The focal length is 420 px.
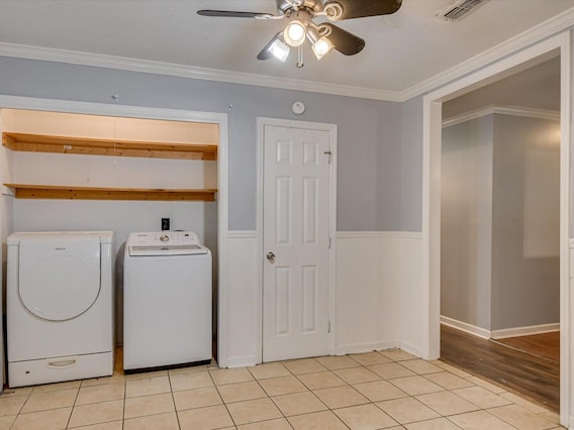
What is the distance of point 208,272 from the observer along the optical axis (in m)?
3.43

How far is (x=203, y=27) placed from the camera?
2666 mm

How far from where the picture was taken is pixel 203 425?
8.16ft

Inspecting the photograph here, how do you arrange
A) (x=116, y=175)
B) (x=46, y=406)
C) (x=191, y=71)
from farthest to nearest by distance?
1. (x=116, y=175)
2. (x=191, y=71)
3. (x=46, y=406)

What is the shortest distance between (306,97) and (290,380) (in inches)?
93.4

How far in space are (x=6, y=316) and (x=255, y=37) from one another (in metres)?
2.64

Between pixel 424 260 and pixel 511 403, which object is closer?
pixel 511 403

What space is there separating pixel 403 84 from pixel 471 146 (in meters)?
1.44

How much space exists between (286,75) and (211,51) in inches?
28.0

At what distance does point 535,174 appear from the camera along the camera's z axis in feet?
15.2

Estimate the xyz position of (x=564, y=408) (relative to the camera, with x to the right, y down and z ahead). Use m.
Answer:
(1.63, 1.14, 2.45)

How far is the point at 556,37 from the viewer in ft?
8.25

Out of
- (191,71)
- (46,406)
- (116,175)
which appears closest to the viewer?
(46,406)

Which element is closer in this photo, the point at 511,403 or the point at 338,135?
the point at 511,403

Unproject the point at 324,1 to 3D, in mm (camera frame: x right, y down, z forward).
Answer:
(192, -1084, 2120)

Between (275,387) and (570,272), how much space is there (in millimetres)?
2072

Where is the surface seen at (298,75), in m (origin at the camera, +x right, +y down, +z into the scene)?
(0.10, -1.17, 3.50)

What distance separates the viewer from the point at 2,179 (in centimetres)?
311

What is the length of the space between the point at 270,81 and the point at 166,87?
86cm

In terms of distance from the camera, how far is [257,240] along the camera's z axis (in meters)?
3.55

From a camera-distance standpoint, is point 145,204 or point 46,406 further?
point 145,204

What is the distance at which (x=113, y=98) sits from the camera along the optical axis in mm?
3213

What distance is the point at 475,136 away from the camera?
182 inches
